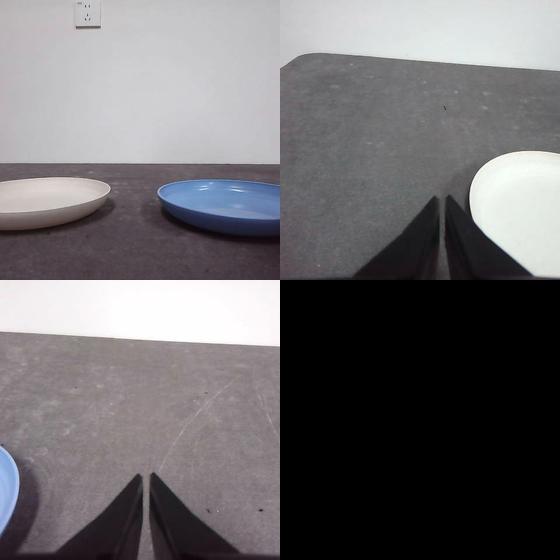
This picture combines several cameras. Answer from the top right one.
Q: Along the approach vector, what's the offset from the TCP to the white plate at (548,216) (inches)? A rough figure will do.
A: 5
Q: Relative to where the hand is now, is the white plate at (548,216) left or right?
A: right
